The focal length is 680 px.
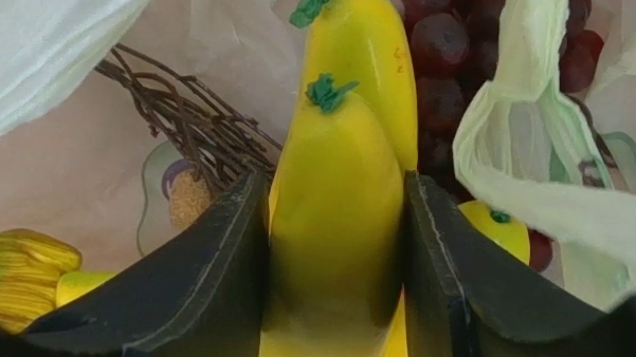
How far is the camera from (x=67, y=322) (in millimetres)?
75

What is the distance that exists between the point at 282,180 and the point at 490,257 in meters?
0.05

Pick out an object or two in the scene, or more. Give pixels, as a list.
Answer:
- bare grape stem (179, 114)

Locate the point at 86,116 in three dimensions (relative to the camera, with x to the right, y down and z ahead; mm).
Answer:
(-86, -23, 254)

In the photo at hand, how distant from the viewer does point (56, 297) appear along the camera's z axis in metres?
0.22

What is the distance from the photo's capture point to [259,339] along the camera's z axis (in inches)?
5.27

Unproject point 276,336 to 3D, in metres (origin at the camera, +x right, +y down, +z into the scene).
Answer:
(-0.008, 0.031, 0.138)

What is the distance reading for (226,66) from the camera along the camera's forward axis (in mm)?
269

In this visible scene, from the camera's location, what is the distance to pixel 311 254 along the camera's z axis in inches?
5.01

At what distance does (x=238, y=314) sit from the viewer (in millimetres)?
108

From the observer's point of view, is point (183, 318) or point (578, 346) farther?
point (183, 318)

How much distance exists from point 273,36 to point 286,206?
15.7 centimetres

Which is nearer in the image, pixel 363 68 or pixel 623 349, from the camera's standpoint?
pixel 623 349

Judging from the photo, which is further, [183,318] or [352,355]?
[352,355]

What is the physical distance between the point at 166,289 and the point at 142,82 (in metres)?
0.18

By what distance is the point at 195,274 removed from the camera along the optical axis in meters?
0.09

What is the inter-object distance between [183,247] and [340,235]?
34 mm

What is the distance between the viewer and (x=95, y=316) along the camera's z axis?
0.251 ft
